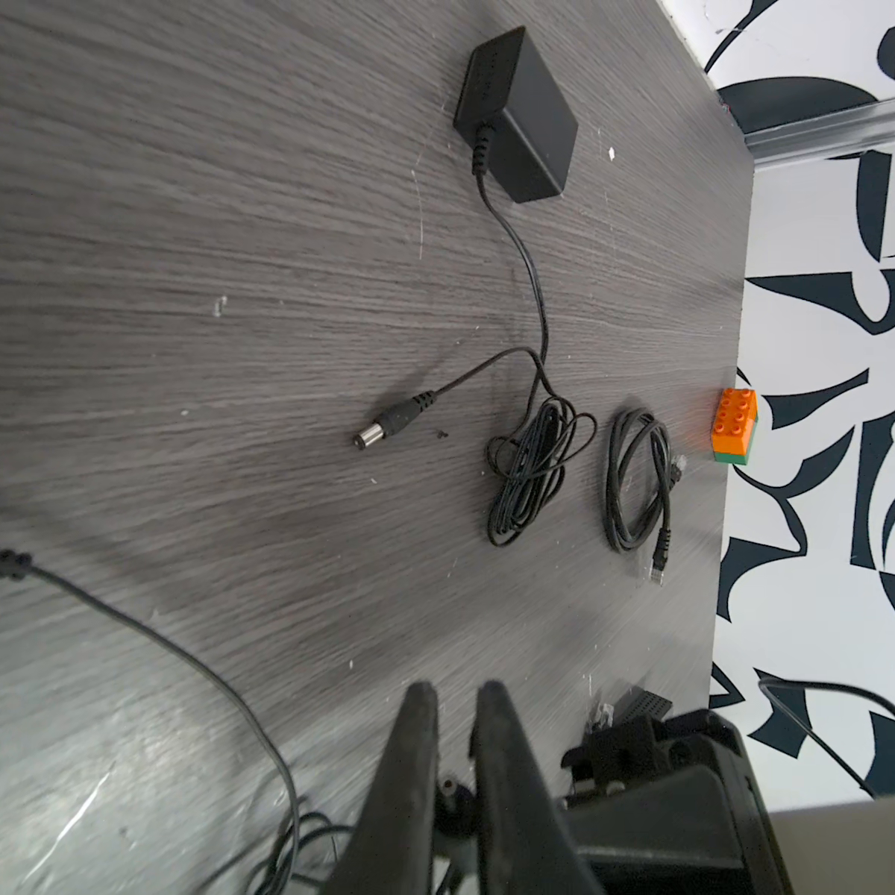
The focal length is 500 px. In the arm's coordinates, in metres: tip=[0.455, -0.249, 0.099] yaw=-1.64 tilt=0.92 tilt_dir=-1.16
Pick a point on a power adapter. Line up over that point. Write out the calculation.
Power adapter: at (516, 122)
Going straight down, the gripper lands at: (231, 597)
Gap right in the picture ~ 0.100 m
Gap up in the picture ~ 0.150 m
Picture right, in the arm's axes = (cos(yaw), sin(yaw)) = (cos(-1.64), sin(-1.64)) = (-0.069, -0.998)
Picture up, in the arm's axes = (-sin(yaw), cos(yaw)) = (0.998, -0.069)
Move = gap right * picture right + gap up * picture up = 0.100 * (-0.069, -0.998) + 0.150 * (0.998, -0.069) = (0.143, -0.110) m
Goal = tip + move = (0.455, -0.249) + (0.143, -0.110) = (0.598, -0.359) m
Distance to move = sqrt(0.143**2 + (-0.110)**2) = 0.180 m
Lined up before moving (within 0.02 m)? 0.180 >= 0.02, so no
